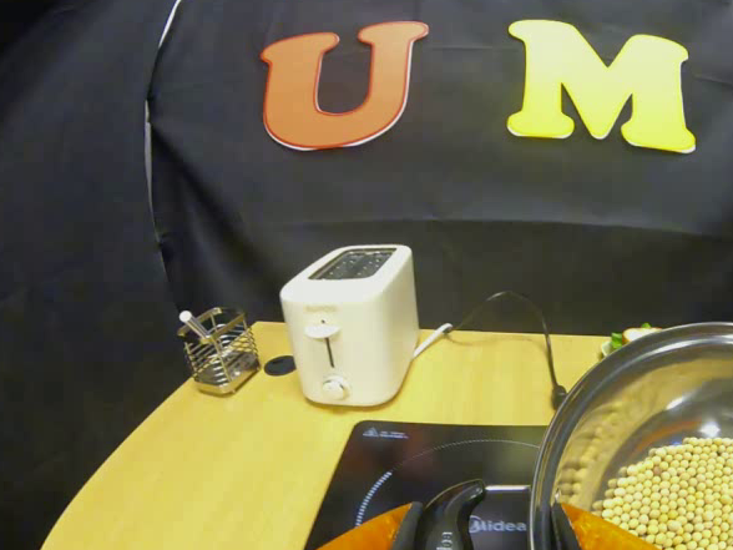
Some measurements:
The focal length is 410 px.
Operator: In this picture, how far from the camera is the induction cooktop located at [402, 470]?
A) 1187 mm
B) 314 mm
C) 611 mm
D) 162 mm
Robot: B
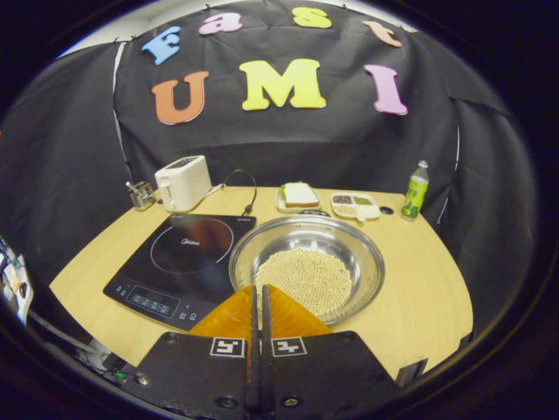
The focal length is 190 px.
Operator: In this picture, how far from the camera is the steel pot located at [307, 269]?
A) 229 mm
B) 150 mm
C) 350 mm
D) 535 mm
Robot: C
